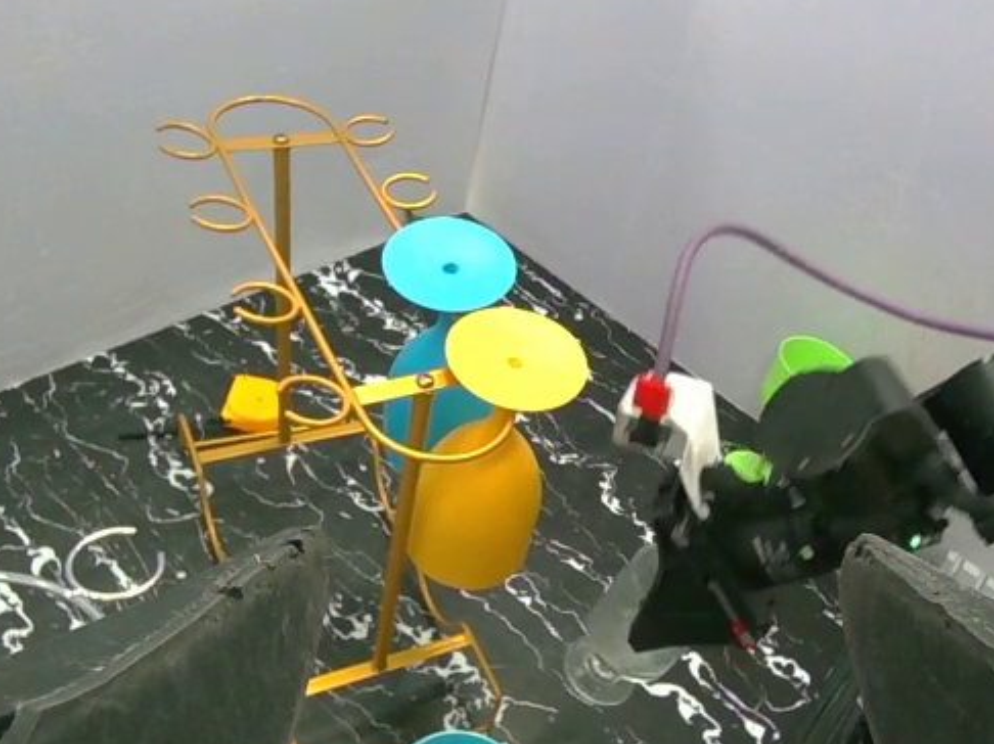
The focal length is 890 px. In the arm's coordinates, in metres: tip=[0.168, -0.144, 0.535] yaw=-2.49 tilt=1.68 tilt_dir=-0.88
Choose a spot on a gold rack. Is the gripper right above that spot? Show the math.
Gold rack: pixel (352, 397)
Going straight down, the gripper lands: below the image
Error right in the image ≈ -0.062 m
Error up in the image ≈ 0.229 m
Image right, in the arm's axes = (cos(yaw), sin(yaw)) = (cos(-2.49), sin(-2.49)) = (-0.795, -0.606)
Image up, in the arm's axes = (-sin(yaw), cos(yaw)) = (0.606, -0.795)
Move = error right × image right + error up × image up = -0.062 × (-0.795, -0.606) + 0.229 × (0.606, -0.795) = (0.188, -0.144) m
Goal = tip + move = (0.168, -0.144) + (0.188, -0.144) = (0.356, -0.288) m
Length of the move = √(0.188² + (-0.144)²) = 0.237 m
Lined up (within 0.02 m)? 0.237 ≥ 0.02, so no
